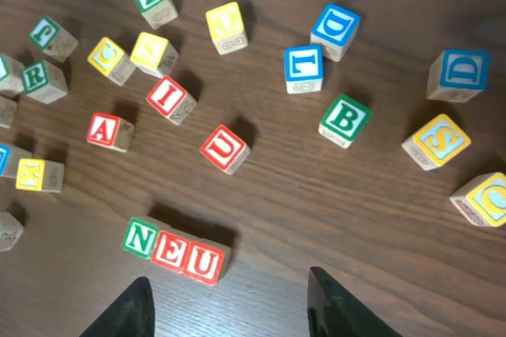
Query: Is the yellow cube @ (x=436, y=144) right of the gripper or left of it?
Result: The lateral correction needed for the yellow cube @ (x=436, y=144) is to the right.
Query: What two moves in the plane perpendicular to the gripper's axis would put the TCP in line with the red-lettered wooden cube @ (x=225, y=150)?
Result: The sideways and vertical offset from the gripper's axis to the red-lettered wooden cube @ (x=225, y=150) is 0.3 cm to the right and 2.9 cm down.
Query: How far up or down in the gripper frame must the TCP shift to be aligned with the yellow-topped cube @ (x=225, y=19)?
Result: According to the wrist camera, the yellow-topped cube @ (x=225, y=19) sits relative to the claw's center line at 7.2 cm up.
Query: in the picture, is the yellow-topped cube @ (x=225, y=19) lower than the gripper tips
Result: No.
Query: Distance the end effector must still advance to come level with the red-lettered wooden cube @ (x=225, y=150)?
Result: Along where the gripper points, the separation between its tips and the red-lettered wooden cube @ (x=225, y=150) is 20.1 cm.
